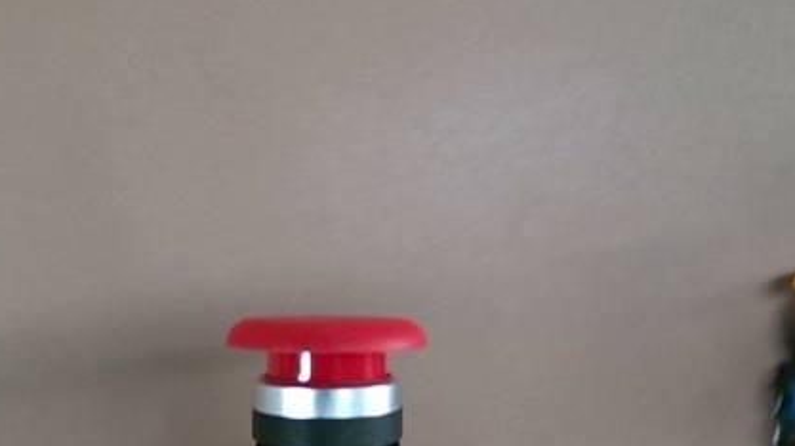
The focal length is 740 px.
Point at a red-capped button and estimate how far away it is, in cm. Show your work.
Pixel: (315, 351)
Edge pixels: (326, 317), (326, 385)
Apparent span = 385 - 317 = 68 px
Real span ~ 1.2 cm
Distance from the camera = focal length * real span / apparent span = 740 * 1.2 / 68 = 13.1 cm
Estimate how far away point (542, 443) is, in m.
0.297
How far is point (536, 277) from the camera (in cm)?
29.0
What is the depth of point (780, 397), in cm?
29.9
